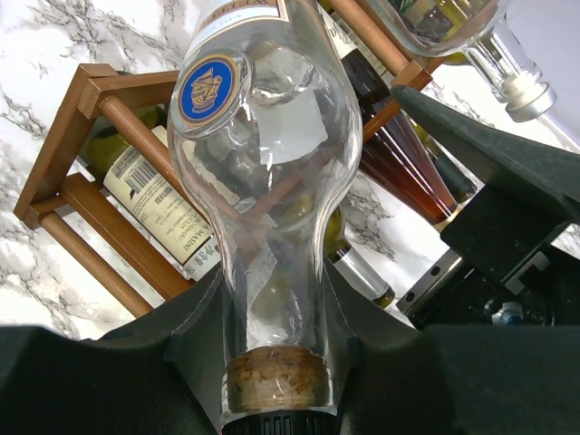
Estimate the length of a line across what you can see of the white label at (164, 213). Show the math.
Real size ≈ 7.7 cm
Edges: (114, 162), (198, 247)
Size in pixels = √((198 - 114)² + (247 - 162)²) = 120 px
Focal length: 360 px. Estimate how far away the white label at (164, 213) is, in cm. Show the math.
Distance from the camera = focal length × real size / size in pixels = 360 × 7.7 / 120 = 23.1 cm
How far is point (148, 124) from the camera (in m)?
0.229
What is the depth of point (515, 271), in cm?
15.3
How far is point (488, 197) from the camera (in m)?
0.180
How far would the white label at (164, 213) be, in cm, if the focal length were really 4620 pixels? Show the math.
Distance from the camera = focal length × real size / size in pixels = 4620 × 7.7 / 120 = 296.4 cm
